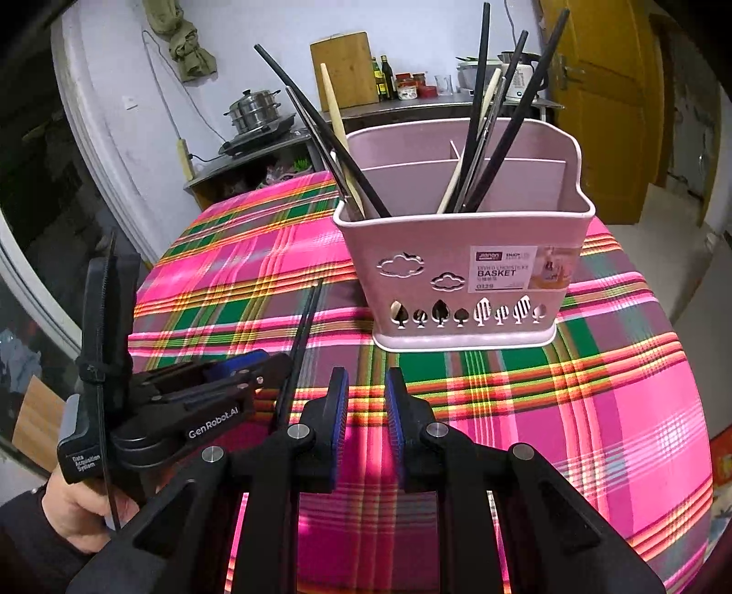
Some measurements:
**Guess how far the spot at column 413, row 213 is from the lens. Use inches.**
6.8 inches

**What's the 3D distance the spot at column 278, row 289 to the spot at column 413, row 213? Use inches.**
7.1 inches

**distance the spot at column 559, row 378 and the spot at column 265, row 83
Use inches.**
71.1 inches

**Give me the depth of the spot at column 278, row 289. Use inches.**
11.7 inches

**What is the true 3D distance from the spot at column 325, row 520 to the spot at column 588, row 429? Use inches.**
7.1 inches

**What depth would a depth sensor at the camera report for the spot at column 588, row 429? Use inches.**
5.1 inches

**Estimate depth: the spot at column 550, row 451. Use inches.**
5.1 inches

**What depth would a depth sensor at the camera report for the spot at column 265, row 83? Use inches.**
45.5 inches

